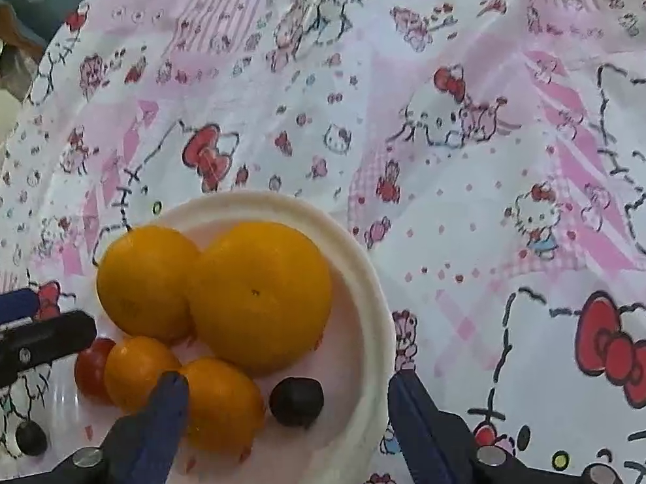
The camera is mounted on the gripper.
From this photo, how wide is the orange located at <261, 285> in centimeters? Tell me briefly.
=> The orange located at <261, 285> has a width of 6.3cm.
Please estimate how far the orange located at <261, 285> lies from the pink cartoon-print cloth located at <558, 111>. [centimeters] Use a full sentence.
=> A string stretched from the orange located at <261, 285> to the pink cartoon-print cloth located at <558, 111> would measure 18.4cm.
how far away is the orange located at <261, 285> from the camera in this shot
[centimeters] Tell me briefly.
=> The orange located at <261, 285> is at a depth of 15.7cm.
